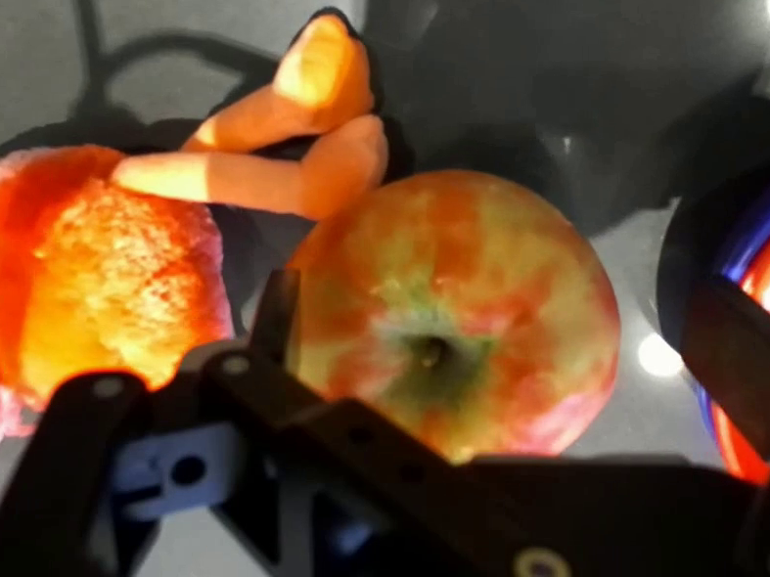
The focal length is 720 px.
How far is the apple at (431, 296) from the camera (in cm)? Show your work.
True size ≈ 8.2 cm
Opposite edges: (309, 234), (611, 387)
Apparent size = √((611 − 309)² + (387 − 234)²) = 339 px
Distance from the camera = focal length × true size / apparent size = 720 × 8.2 / 339 = 17.4 cm
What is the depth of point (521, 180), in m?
0.230
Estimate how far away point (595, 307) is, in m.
0.168
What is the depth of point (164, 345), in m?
0.189
